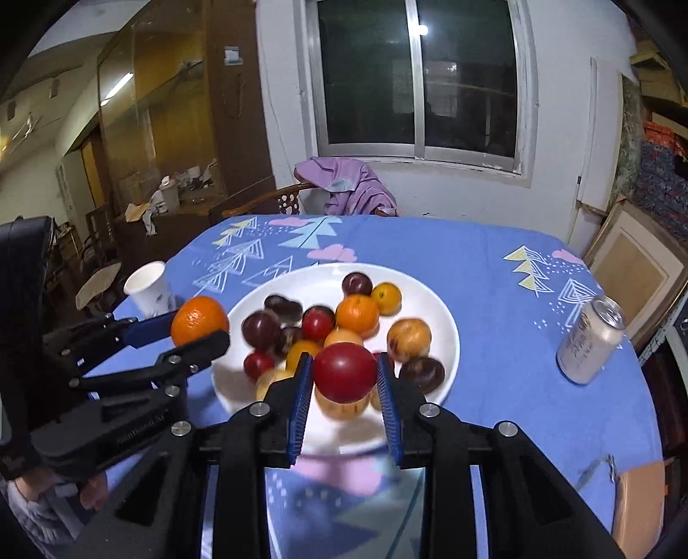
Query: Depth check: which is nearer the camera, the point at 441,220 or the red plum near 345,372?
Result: The red plum near 345,372.
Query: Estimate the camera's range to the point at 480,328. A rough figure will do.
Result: 296 millimetres.
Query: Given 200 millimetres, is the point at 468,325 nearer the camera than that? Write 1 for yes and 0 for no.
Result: 0
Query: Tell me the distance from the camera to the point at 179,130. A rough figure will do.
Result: 980 millimetres.
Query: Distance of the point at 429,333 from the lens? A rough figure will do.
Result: 247 millimetres.
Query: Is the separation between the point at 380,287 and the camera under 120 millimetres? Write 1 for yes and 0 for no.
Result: 0
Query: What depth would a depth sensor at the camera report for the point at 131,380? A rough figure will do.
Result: 92 millimetres.
